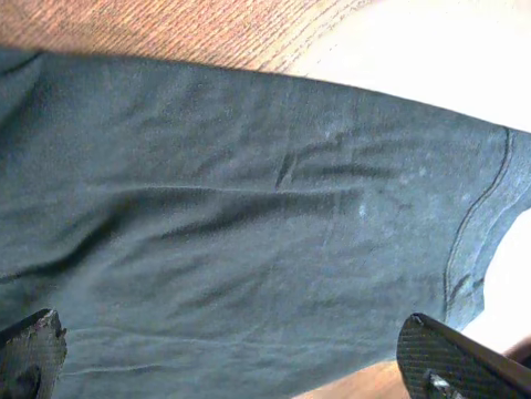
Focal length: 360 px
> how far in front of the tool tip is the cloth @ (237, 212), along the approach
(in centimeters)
12.3 cm
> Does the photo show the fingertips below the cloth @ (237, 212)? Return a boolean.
true
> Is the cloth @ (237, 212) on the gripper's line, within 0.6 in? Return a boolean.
false
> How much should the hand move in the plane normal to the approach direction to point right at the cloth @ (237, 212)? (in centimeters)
0.3 cm to the right, 2.7 cm down
